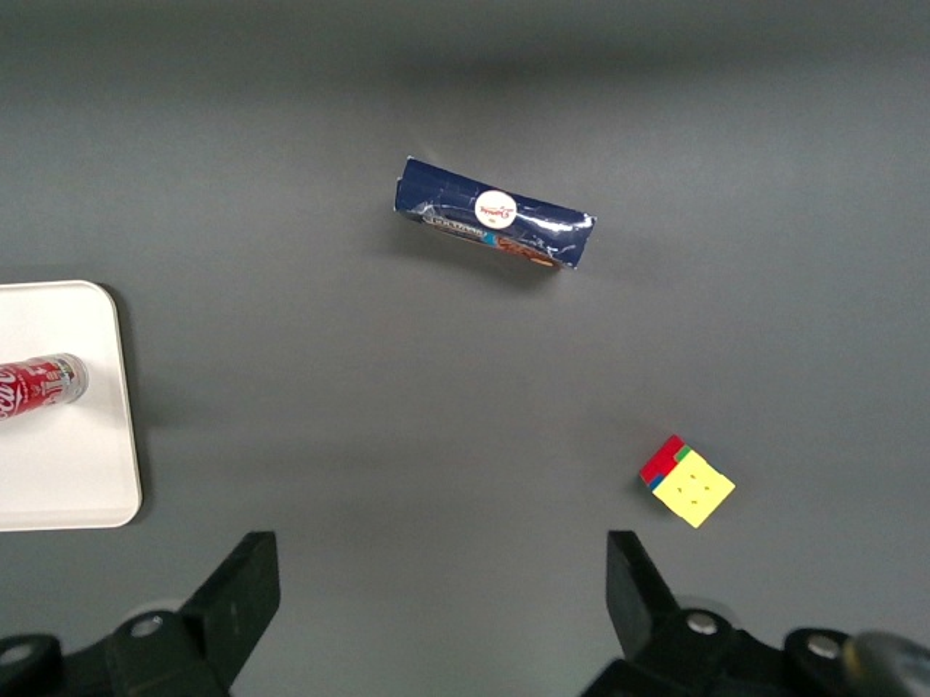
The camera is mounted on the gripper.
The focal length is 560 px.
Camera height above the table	57 centimeters
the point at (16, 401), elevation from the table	9 centimeters
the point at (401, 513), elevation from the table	0 centimeters
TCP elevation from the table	42 centimeters
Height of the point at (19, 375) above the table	8 centimeters
